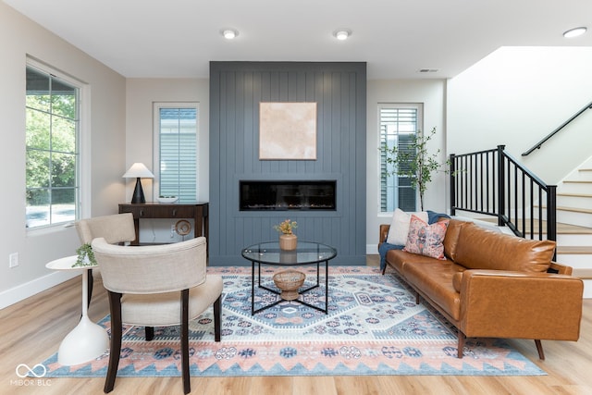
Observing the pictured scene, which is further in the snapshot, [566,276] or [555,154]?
[555,154]

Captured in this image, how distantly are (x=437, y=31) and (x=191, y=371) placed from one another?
3.90 metres

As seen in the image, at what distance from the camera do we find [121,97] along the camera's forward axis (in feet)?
15.5

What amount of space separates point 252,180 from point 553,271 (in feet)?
10.8

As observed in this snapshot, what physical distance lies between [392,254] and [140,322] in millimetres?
2556

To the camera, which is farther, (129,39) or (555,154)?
(555,154)

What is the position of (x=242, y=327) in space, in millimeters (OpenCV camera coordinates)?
(-417, 1021, 2365)

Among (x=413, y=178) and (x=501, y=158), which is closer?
(x=501, y=158)

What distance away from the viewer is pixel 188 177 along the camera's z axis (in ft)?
16.3

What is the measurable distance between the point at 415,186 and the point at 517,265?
107 inches

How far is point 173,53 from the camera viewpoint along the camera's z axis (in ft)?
12.8

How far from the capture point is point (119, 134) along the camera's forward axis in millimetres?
4695

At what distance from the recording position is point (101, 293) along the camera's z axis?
3.13 meters

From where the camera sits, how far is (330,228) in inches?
167

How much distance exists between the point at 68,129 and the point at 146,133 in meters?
1.21

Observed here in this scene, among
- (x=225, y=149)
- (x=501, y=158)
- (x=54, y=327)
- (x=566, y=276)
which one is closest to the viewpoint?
(x=566, y=276)

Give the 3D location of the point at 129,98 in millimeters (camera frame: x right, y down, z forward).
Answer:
(-2686, -1593, 4859)

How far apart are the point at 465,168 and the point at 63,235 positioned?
17.3 ft

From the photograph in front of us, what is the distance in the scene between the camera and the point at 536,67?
15.4 ft

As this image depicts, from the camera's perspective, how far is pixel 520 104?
471 centimetres

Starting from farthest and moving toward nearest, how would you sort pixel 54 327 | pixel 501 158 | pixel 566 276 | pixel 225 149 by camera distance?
pixel 225 149 > pixel 501 158 > pixel 54 327 > pixel 566 276

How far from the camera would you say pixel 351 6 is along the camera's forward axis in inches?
111

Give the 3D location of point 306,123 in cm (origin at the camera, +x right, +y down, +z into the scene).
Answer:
(15, -103, 421)
